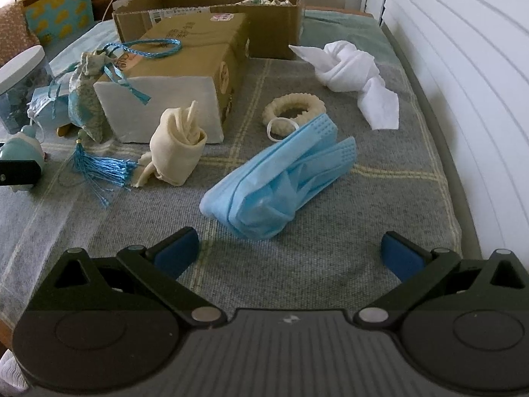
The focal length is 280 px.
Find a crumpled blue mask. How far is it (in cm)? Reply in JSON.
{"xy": [278, 180], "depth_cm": 13.6}
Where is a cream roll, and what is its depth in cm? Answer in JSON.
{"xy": [179, 149], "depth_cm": 15.4}
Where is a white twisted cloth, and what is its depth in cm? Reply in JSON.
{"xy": [350, 73], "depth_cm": 20.7}
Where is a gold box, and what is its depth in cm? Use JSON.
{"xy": [186, 73], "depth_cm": 16.2}
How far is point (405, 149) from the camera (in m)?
0.204
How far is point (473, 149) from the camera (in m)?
0.182
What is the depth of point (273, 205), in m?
0.133
